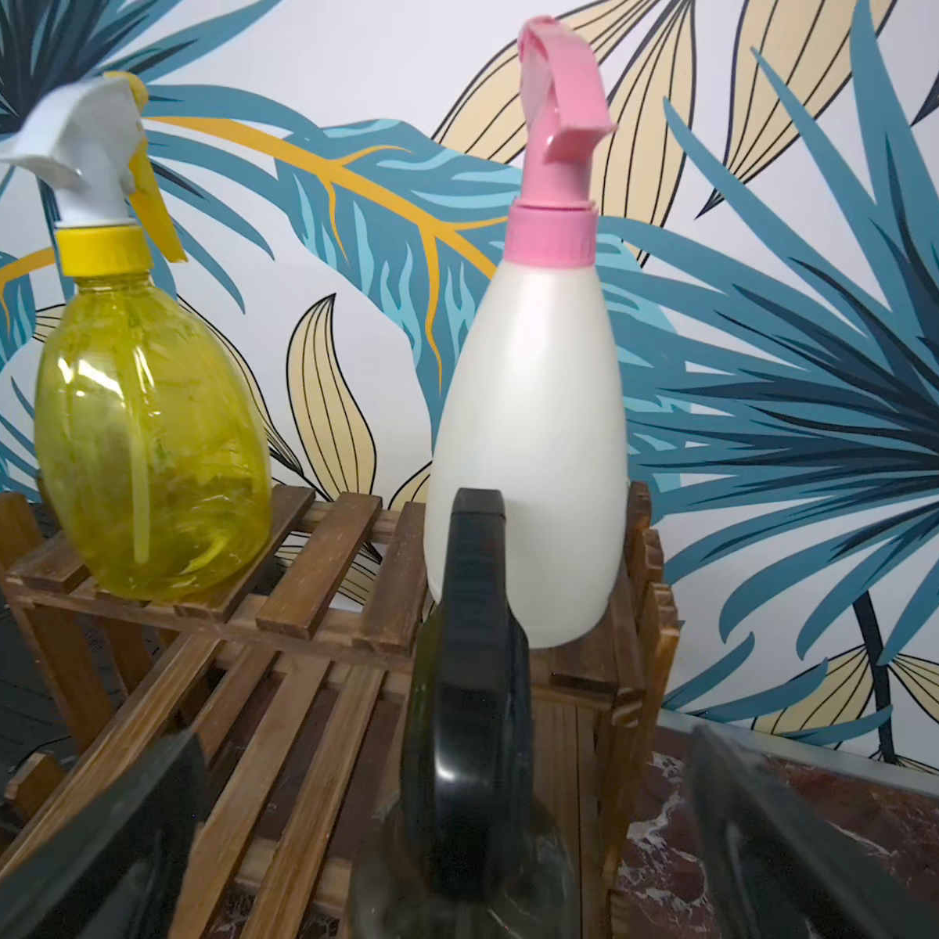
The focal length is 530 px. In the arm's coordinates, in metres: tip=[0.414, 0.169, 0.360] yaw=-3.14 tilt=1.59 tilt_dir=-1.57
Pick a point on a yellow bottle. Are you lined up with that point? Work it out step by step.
Yellow bottle: pixel (154, 464)
Going straight down, the gripper lands at: (445, 781)
Gap right in the picture ≈ -0.114 m
Gap up in the picture ≈ 0.121 m
Picture right, in the arm's axes = (cos(yaw), sin(yaw)) = (cos(-3.14), sin(-3.14)) = (-1.000, -0.002)
Picture up, in the arm's axes = (-sin(yaw), cos(yaw)) = (0.002, -1.000)
Move = gap right × picture right + gap up × picture up = -0.114 × (-1.000, -0.002) + 0.121 × (0.002, -1.000) = (0.114, -0.121) m
Goal = tip + move = (0.414, 0.169) + (0.114, -0.121) = (0.528, 0.048) m
Distance to move = √(0.114² + (-0.121)²) = 0.166 m
Lined up (within 0.02 m)? 0.166 ≥ 0.02, so no
